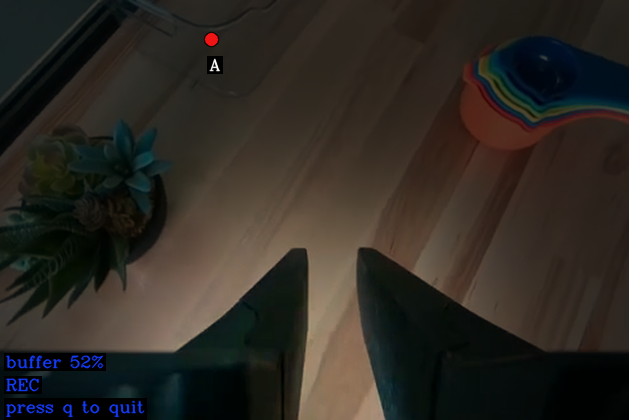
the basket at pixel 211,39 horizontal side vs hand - Left.
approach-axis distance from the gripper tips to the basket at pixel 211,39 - 34.6 centimeters.
